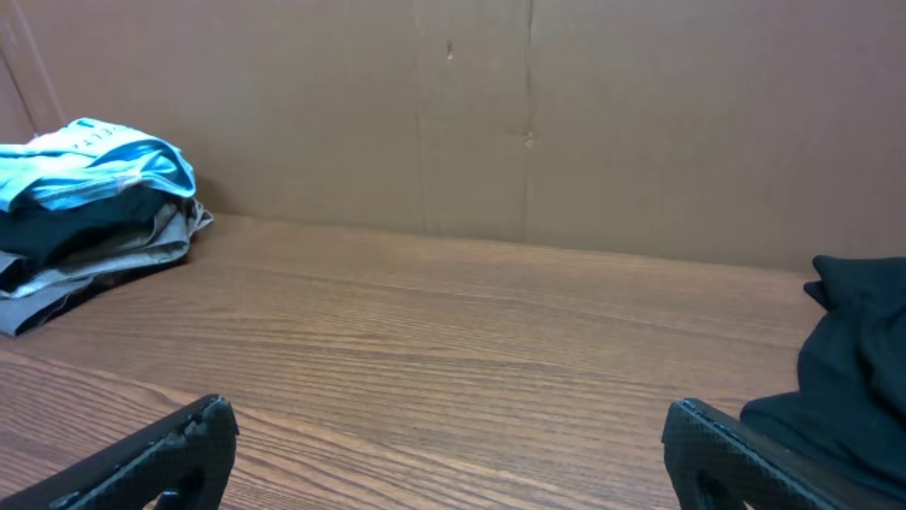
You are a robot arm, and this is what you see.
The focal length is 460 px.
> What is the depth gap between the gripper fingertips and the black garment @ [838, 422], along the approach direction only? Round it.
Roughly 17 centimetres
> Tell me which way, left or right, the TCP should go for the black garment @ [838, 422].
Right
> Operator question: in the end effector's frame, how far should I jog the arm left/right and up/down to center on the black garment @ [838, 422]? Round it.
Right by 27 centimetres, then down by 17 centimetres
